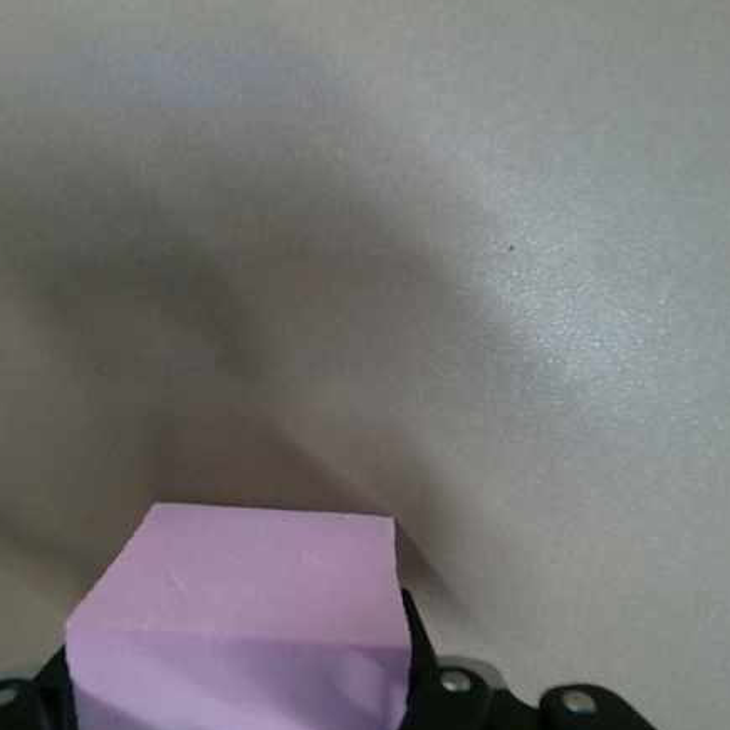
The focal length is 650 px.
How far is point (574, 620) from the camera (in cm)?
16.1
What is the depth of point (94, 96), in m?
0.152
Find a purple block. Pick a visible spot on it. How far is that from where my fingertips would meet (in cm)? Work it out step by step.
Where the fingertips would meet: pixel (256, 615), depth ≈ 16.4 cm
Purple block: pixel (240, 643), depth ≈ 11.2 cm
Forward = object depth − fingertip depth = 11.2 − 16.4 = -5.2 cm
Right of the fingertips ≈ 0.1 cm
Down from the fingertips ≈ -1.4 cm
Total distance = √(forward² + right² + down²) = √((-5.2)² + 0.1² + (-1.4)²) = 5.4 cm
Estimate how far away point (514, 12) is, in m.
0.137
